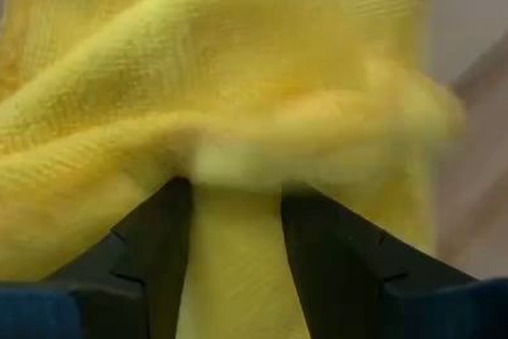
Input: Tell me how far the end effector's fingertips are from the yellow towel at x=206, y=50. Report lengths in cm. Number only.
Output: 4.1
